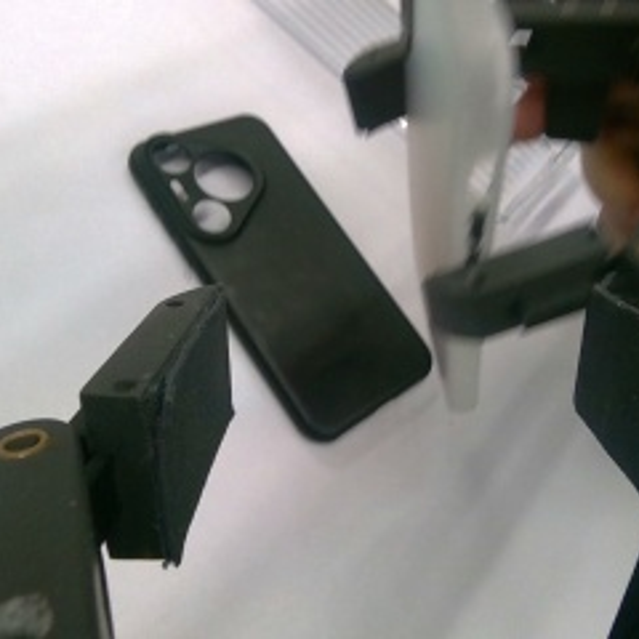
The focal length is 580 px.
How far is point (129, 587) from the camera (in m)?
0.20
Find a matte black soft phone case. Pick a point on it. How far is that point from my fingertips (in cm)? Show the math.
Where the fingertips would meet: at (397, 330), depth ≈ 11.2 cm
Matte black soft phone case: at (336, 347), depth ≈ 26.0 cm
Ahead = object depth - fingertip depth = 26.0 - 11.2 = 14.8 cm
Right of the fingertips ≈ -1.4 cm
Down from the fingertips ≈ 1.0 cm
Distance = sqrt(ahead^2 + right^2 + down^2) = sqrt(14.8^2 + (-1.4)^2 + 1.0^2) = 14.9 cm
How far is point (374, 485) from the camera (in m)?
0.25
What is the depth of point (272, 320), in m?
0.25
